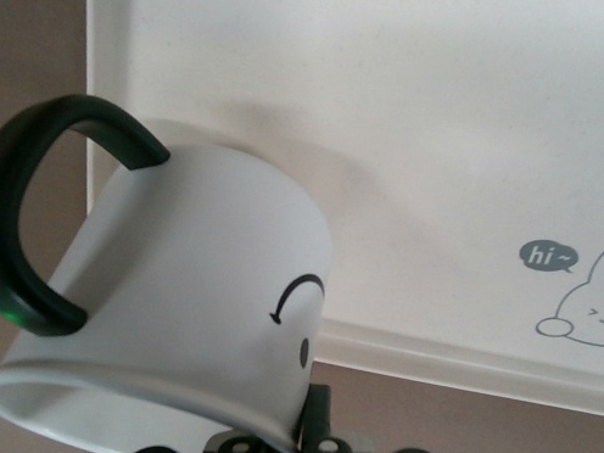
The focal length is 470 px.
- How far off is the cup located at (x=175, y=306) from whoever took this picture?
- 125 mm
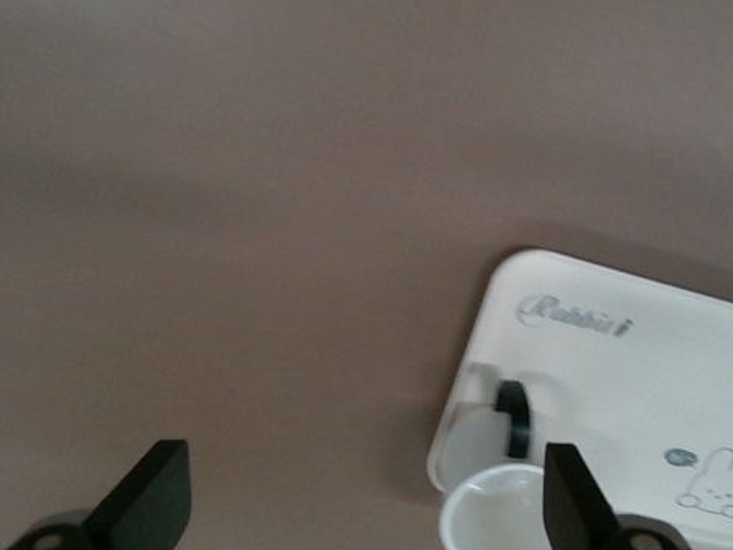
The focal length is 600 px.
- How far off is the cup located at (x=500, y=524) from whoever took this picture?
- 457 mm
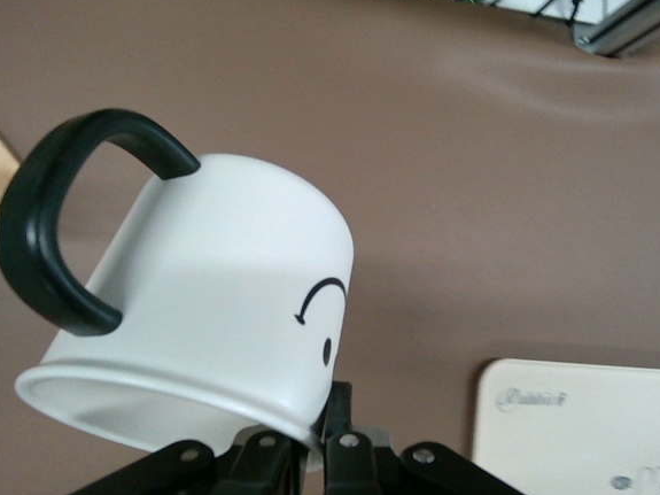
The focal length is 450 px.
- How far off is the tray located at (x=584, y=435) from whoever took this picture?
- 510 mm
